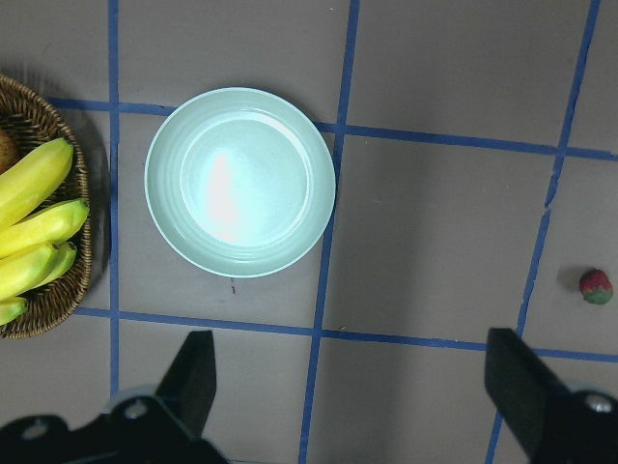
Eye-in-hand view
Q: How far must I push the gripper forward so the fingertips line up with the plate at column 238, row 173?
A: around 32.7 centimetres
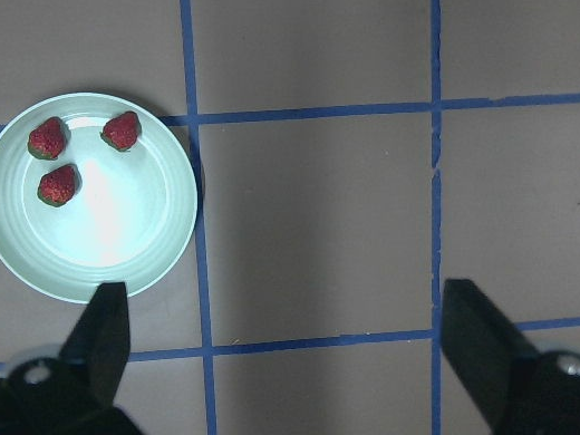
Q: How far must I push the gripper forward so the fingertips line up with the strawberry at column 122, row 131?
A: around 30.7 centimetres
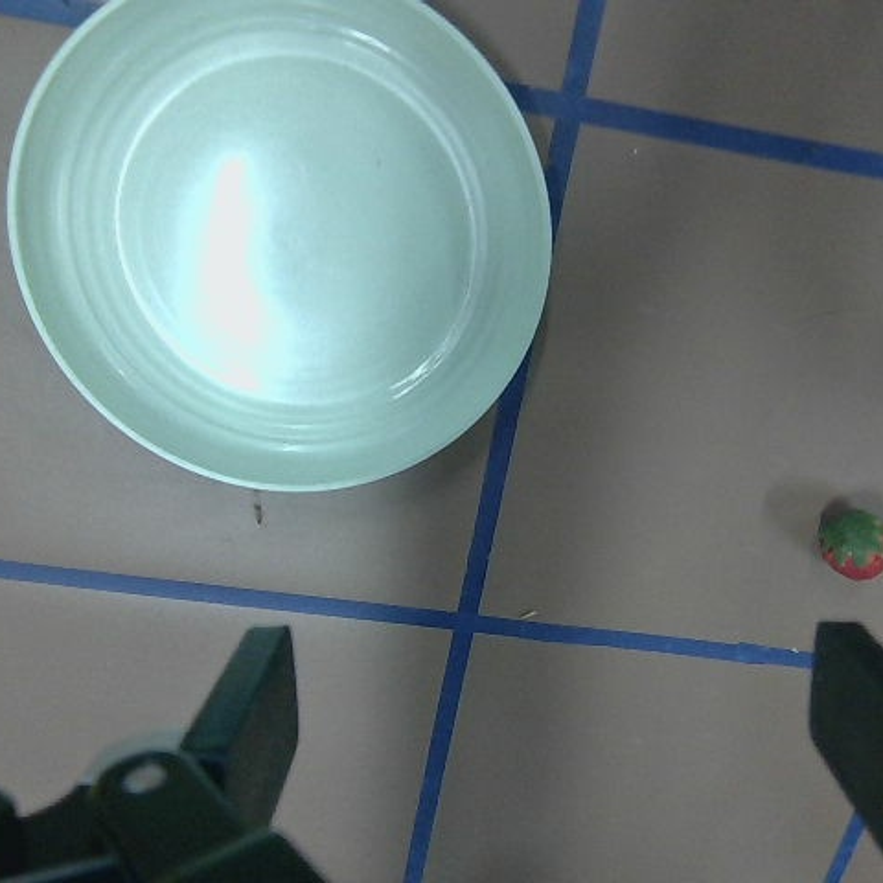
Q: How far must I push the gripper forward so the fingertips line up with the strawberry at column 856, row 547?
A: around 21.5 centimetres
